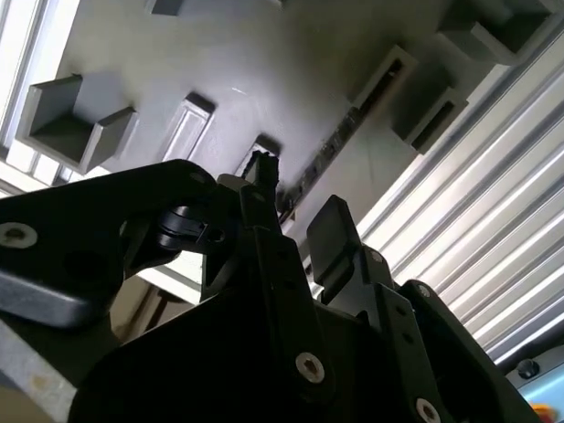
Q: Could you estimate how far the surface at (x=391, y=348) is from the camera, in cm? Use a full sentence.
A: The depth of the surface at (x=391, y=348) is 7.6 centimetres.
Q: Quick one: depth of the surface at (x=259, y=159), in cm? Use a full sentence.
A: The surface at (x=259, y=159) has a depth from the camera of 14.2 centimetres.
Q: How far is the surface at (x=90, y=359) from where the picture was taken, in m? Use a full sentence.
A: The camera is separated from the surface at (x=90, y=359) by 0.060 metres.
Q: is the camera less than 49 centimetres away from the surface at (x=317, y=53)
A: yes
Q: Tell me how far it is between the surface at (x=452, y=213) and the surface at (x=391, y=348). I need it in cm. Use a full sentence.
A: The straight-line distance between the surface at (x=452, y=213) and the surface at (x=391, y=348) is 19.9 centimetres.
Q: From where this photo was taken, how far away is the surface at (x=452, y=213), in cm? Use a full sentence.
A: The z-distance from the camera to the surface at (x=452, y=213) is 24.8 centimetres.
